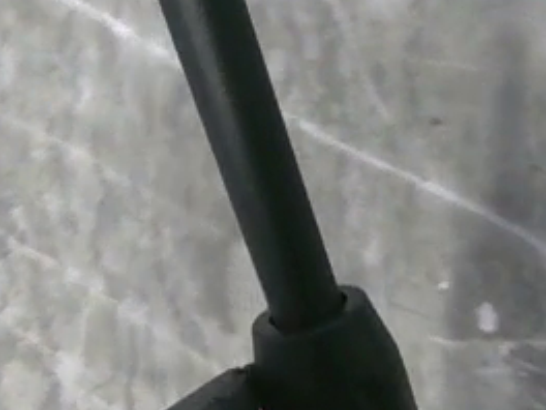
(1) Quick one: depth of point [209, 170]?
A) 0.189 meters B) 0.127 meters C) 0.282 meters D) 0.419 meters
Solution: C) 0.282 meters
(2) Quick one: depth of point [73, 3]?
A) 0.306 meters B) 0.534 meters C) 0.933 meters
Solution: A) 0.306 meters
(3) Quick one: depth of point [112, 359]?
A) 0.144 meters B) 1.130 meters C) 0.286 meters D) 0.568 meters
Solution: C) 0.286 meters
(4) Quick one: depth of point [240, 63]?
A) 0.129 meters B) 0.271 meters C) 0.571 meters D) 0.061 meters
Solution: A) 0.129 meters
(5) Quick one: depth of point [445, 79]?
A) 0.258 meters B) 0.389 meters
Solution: A) 0.258 meters
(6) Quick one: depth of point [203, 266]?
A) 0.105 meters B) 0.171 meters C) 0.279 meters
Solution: C) 0.279 meters
